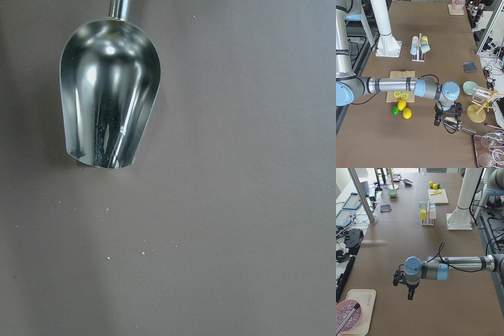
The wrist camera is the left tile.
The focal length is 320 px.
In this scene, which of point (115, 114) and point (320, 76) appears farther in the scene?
point (320, 76)

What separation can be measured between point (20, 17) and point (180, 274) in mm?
327

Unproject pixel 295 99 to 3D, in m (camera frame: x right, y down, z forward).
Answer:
(0.139, -0.075, 0.359)

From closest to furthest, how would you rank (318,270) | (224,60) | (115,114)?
(115,114), (224,60), (318,270)

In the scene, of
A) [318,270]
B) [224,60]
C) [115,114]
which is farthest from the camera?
[318,270]

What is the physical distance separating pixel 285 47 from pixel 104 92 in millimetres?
200

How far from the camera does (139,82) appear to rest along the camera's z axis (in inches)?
12.44

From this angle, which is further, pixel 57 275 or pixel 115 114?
pixel 57 275

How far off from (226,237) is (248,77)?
0.179 m

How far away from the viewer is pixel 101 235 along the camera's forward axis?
1.176 feet

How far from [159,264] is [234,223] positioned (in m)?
0.095

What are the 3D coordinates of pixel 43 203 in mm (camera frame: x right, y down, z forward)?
(-136, 39, 350)

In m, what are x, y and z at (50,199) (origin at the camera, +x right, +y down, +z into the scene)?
(-0.129, 0.034, 0.351)

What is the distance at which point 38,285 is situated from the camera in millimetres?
358

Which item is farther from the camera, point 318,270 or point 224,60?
point 318,270

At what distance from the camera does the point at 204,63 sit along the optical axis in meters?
0.348

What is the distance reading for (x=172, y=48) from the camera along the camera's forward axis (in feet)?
1.129

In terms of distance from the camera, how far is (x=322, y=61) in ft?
1.173

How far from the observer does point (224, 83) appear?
35.2 cm

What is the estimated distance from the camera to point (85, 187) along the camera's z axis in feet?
1.155

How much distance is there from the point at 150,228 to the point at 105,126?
123mm

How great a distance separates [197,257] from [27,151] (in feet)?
0.726

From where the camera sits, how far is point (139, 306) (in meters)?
0.370
